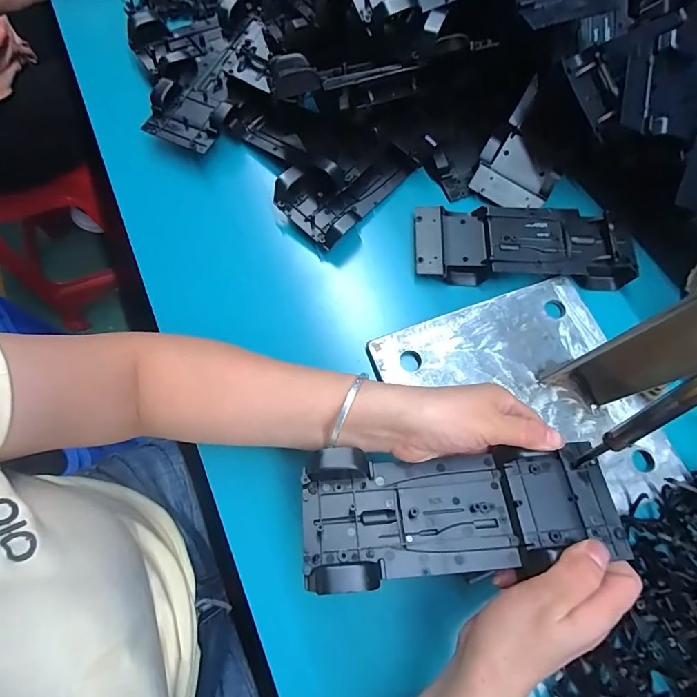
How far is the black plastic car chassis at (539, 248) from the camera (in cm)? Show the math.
Endpoints: (413, 242), (634, 252)
True span ~ 19.8 cm
Span in pixels = sqrt((634 - 413)**2 + (252 - 242)**2) = 221 px
Focal length ~ 410 px
Distance = focal length * true span / span in pixels = 410 * 19.8 / 221 = 36.7 cm
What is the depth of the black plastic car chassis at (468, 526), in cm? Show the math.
Endpoints: (302, 524), (619, 515)
True span ~ 19.1 cm
Span in pixels = sqrt((619 - 302)**2 + (524 - 515)**2) = 317 px
Distance = focal length * true span / span in pixels = 410 * 19.1 / 317 = 24.7 cm
